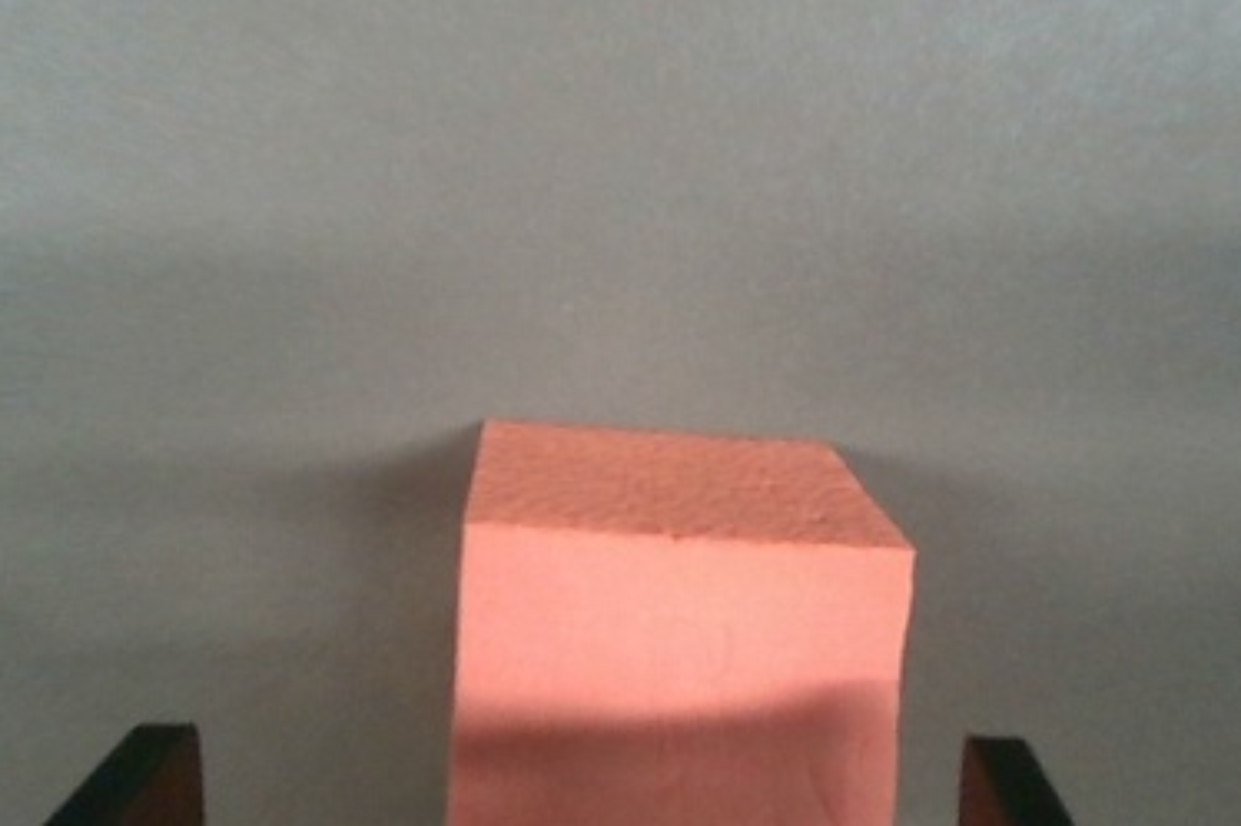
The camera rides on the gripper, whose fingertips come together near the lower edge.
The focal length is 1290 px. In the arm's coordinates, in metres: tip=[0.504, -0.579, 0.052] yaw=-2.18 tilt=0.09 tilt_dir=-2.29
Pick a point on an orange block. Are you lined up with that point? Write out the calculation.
Orange block: pixel (671, 704)
Spot straight below the gripper: (583, 808)
Error right in the picture ≈ 0.011 m
Error up in the picture ≈ 0.015 m
Picture right, in the arm's axes = (cos(yaw), sin(yaw)) = (cos(-2.18), sin(-2.18)) = (-0.572, -0.820)
Picture up, in the arm's axes = (-sin(yaw), cos(yaw)) = (0.820, -0.572)
Move = error right * picture right + error up * picture up = 0.011 * (-0.572, -0.820) + 0.015 * (0.820, -0.572) = (0.006, -0.018) m
Target = tip + move = (0.504, -0.579) + (0.006, -0.018) = (0.510, -0.597) m
Distance to move = sqrt(0.006^2 + (-0.018)^2) = 0.019 m
Lined up (within 0.02 m)? 0.019 < 0.02, so yes
